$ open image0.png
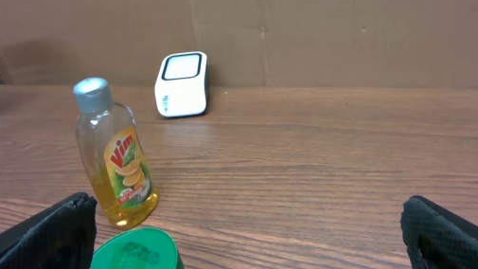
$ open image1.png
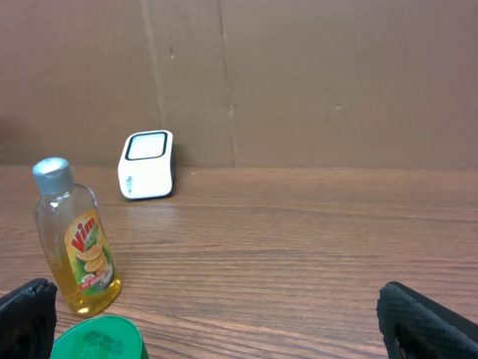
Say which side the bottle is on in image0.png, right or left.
Left.

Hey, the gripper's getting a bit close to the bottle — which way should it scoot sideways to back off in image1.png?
Right.

